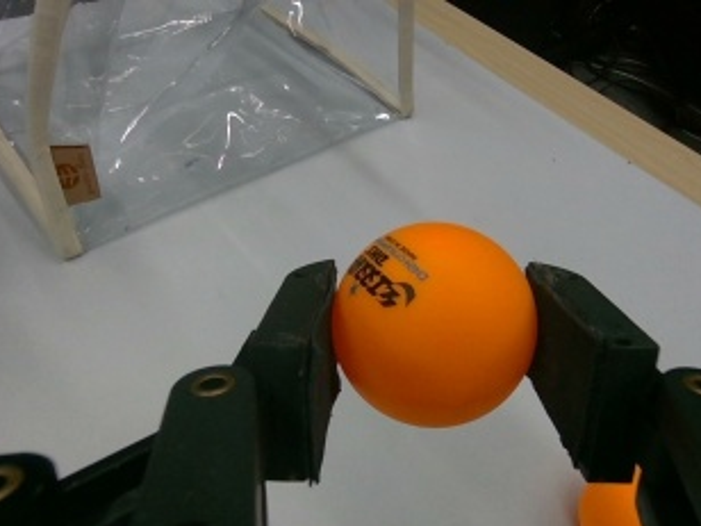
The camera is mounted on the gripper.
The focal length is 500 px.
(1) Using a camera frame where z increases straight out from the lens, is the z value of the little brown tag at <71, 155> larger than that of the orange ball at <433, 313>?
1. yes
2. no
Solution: 1.
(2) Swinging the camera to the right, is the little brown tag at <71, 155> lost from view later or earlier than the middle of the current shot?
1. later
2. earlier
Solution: 2.
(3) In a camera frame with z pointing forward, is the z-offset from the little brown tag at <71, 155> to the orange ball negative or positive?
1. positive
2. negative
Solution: 2.
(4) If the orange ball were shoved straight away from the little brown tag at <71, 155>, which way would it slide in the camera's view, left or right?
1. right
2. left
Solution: 1.
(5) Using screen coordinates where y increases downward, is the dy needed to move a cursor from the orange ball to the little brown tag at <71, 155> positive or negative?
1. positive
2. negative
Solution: 2.
